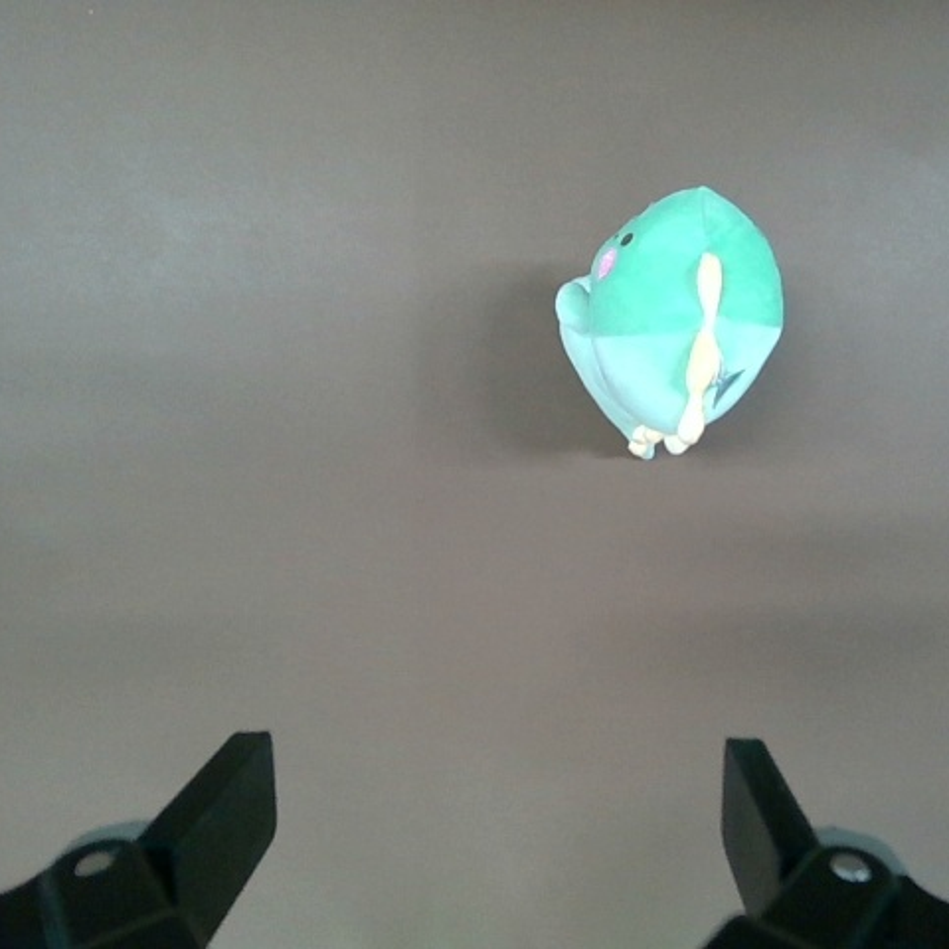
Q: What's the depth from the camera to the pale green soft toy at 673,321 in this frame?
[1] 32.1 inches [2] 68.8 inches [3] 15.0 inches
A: [3] 15.0 inches
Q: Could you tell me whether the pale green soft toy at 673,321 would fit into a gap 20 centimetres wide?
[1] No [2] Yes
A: [2] Yes
